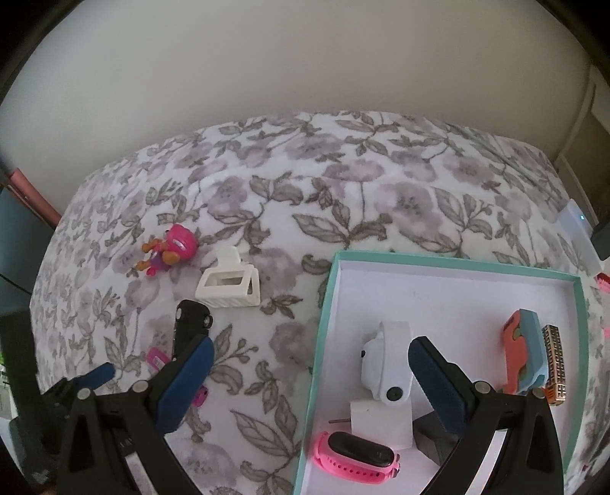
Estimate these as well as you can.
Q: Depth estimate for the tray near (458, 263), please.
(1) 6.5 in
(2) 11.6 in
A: (1) 6.5 in
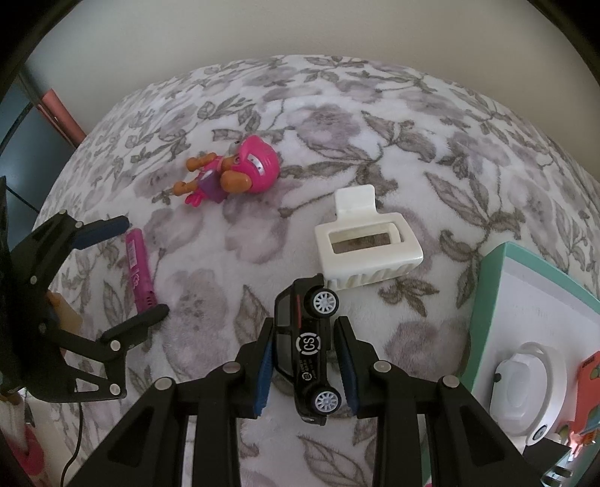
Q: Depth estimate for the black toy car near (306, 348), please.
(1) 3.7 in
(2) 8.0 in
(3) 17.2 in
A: (1) 3.7 in
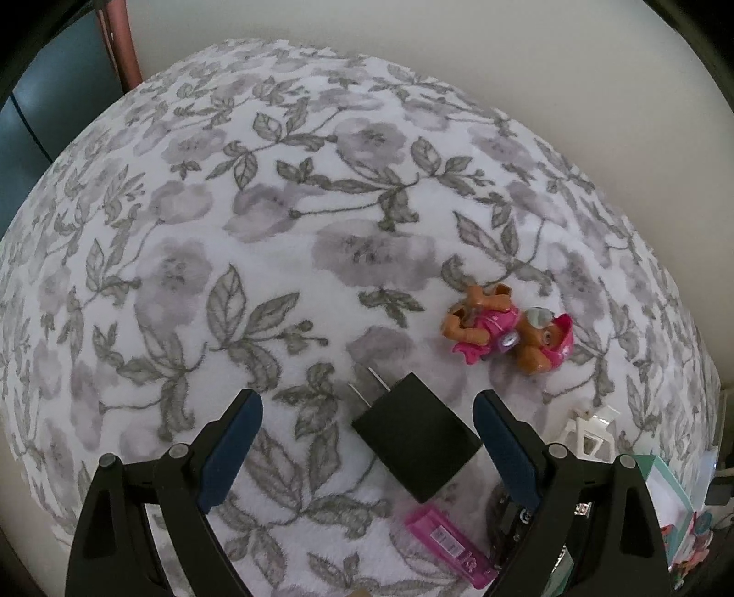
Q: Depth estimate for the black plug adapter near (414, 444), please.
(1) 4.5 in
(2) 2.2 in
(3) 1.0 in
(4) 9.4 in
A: (1) 4.5 in
